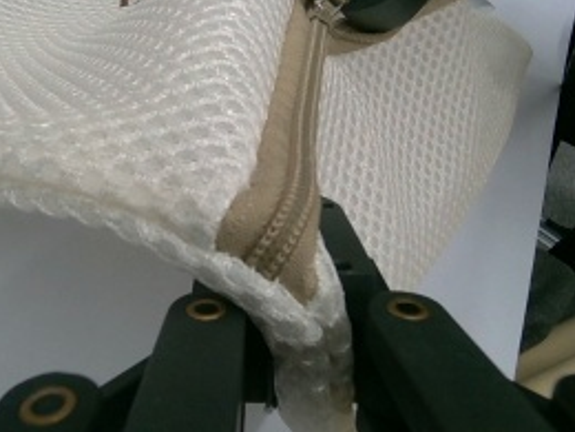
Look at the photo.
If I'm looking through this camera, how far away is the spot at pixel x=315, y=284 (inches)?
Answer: Approximately 2.9 inches.
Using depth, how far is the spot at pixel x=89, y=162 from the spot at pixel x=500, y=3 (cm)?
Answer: My estimate is 34.2 centimetres.
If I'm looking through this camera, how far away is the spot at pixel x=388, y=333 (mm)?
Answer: Roughly 65 millimetres.
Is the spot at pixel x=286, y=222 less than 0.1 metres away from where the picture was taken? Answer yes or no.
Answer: yes
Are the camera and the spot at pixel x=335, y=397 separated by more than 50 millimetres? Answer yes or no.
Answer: yes
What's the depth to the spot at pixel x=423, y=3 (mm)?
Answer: 129 millimetres or so.
